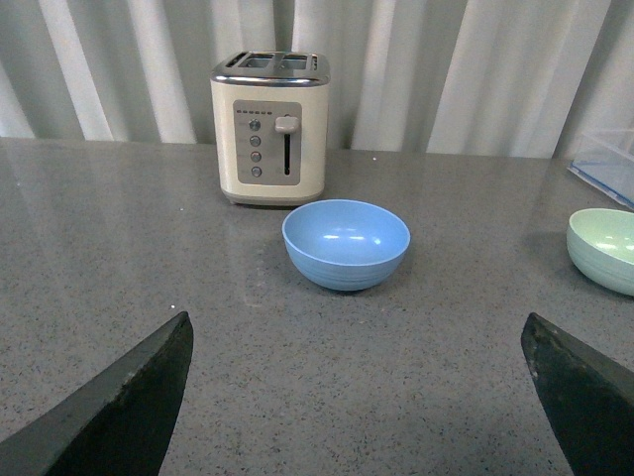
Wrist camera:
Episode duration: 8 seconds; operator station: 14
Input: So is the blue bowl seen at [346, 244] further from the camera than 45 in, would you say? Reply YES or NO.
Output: NO
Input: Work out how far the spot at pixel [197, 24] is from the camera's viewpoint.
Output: roughly 26.9 in
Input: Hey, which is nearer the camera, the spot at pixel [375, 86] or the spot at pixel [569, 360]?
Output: the spot at pixel [569, 360]
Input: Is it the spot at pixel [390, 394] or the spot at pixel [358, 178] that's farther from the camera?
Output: the spot at pixel [358, 178]
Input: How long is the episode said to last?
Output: The episode lasts 8 seconds.
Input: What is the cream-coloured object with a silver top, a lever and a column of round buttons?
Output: It is a toaster.
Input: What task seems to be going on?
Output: Handling or arranging bowls
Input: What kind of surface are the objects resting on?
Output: They are resting on a grey, speckled tabletop or counter.
